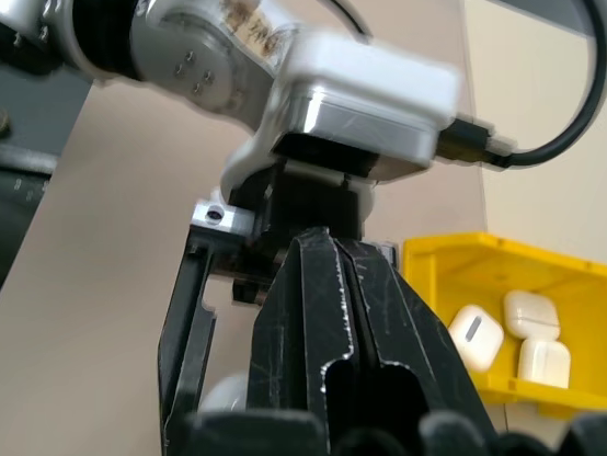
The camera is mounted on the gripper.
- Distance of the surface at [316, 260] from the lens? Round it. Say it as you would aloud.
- Seven centimetres.
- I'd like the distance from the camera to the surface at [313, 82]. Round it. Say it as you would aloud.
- Eleven centimetres.
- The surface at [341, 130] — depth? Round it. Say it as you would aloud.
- Eleven centimetres.
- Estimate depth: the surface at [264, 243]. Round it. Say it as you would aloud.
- Fourteen centimetres.
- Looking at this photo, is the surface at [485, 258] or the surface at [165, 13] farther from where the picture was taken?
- The surface at [485, 258].
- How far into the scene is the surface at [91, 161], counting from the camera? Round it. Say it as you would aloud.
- Thirty-two centimetres.
